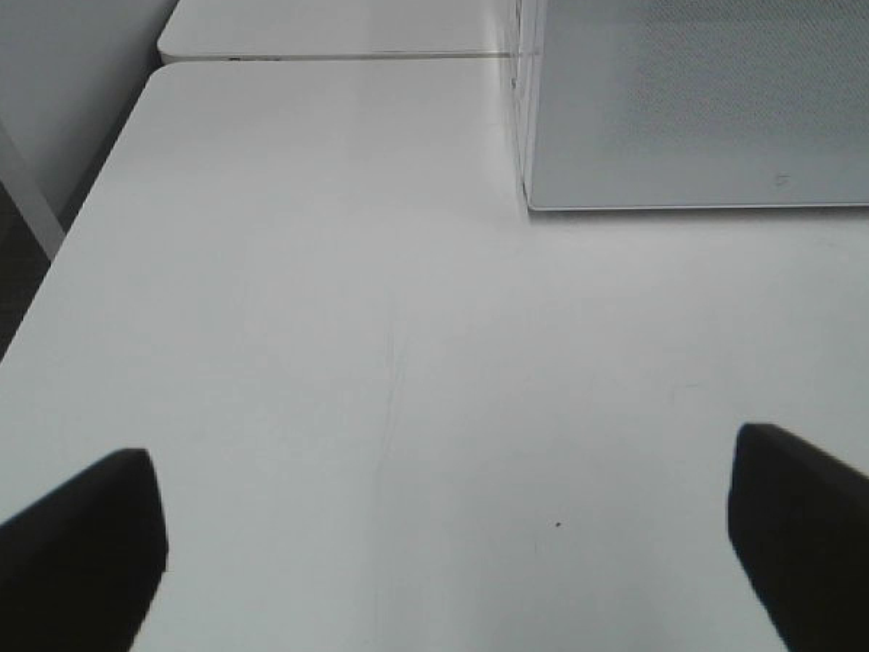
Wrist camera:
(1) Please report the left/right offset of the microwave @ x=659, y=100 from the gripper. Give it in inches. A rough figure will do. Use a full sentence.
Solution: The lateral offset of the microwave from the gripper fingertips is 5 inches right.
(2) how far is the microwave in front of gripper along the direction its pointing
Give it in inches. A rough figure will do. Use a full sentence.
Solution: Along the gripper's pointing direction, the microwave lies ahead of the fingertips by 15 inches.
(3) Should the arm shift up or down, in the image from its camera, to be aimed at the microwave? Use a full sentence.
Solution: To be aimed dead at the microwave, I should move in my camera view up.
